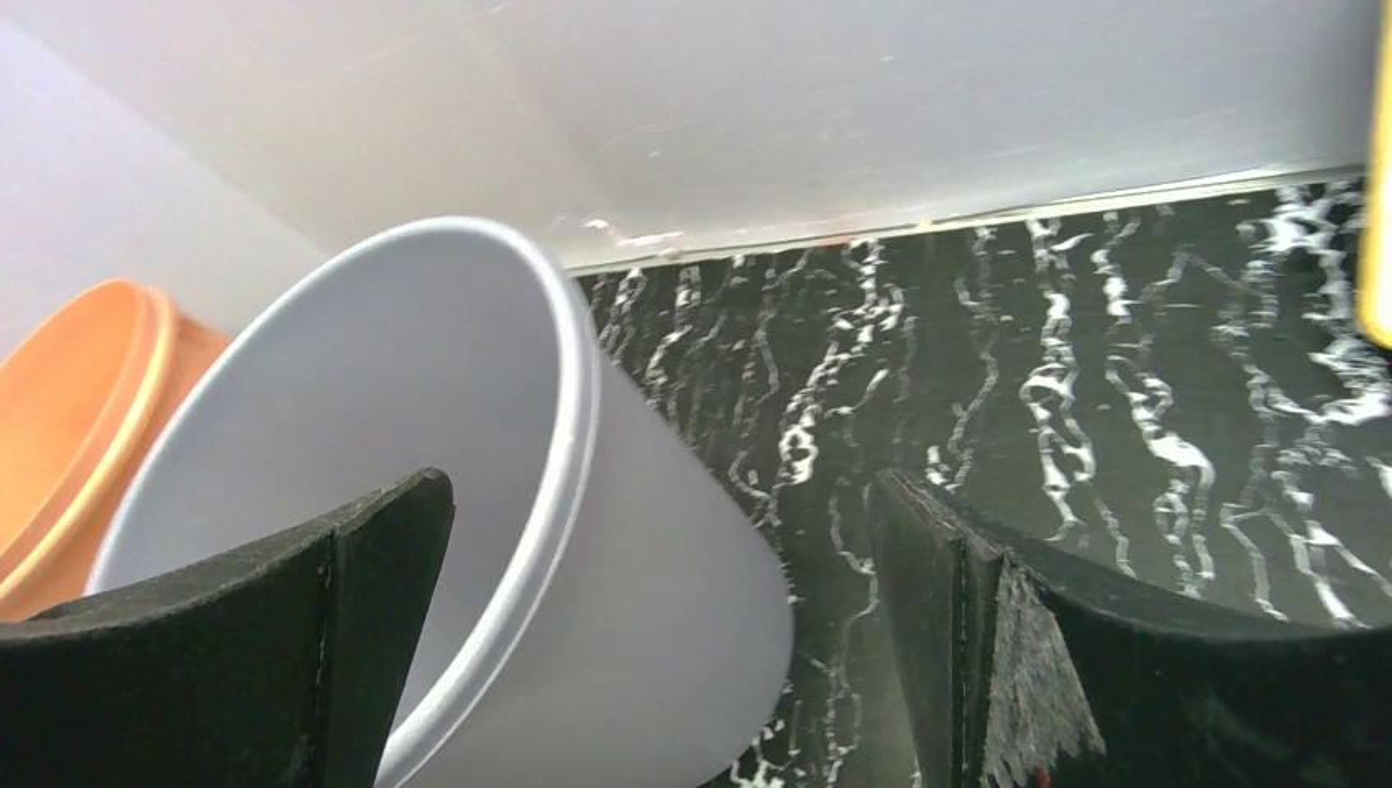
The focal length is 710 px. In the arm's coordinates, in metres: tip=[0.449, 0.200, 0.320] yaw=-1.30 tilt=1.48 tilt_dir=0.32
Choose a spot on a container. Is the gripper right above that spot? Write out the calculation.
Container: pixel (606, 649)
Where the gripper would land: (936, 716)
Error right in the picture ≈ -0.079 m
Error up in the picture ≈ 0.000 m
Picture right, in the arm's axes = (cos(yaw), sin(yaw)) = (cos(-1.30), sin(-1.30)) = (0.267, -0.964)
Picture up, in the arm's axes = (-sin(yaw), cos(yaw)) = (0.964, 0.267)
Move = error right · picture right + error up · picture up = -0.079 · (0.267, -0.964) + 0.000 · (0.964, 0.267) = (-0.021, 0.076) m
Target = tip + move = (0.449, 0.200) + (-0.021, 0.076) = (0.428, 0.276) m
Distance to move = √((-0.021)² + 0.076²) = 0.079 m
Lined up (within 0.02 m)? 0.079 ≥ 0.02, so no
